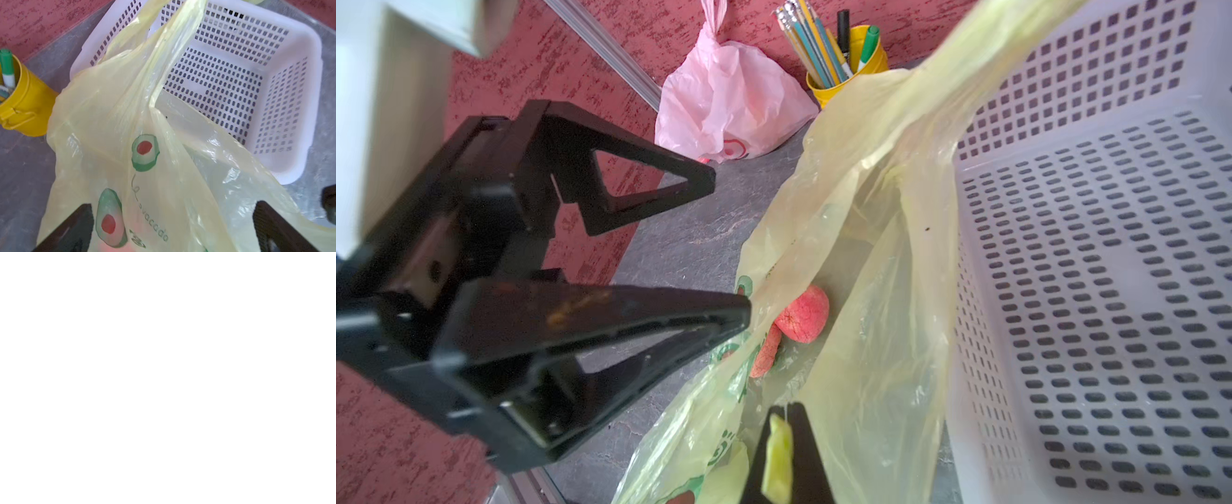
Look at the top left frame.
The white perforated basket at (314, 60) sits on which side of the fingers, left or right?
right
Is the glossy yellow pencil cup at (26, 104) on the gripper's right or left side?
left
How far in front of the tool tip does the white perforated basket at (314, 60) sit along the approach axis, ignoring sideways offset, in cm?
23.2
wrist camera vertical offset from the gripper's centerline to the white perforated basket at (314, 60)
Report lengths in cm. Use signs: + is up.
2.0
depth from camera for the glossy yellow pencil cup at (26, 104)
Report lengths in cm.
26.9
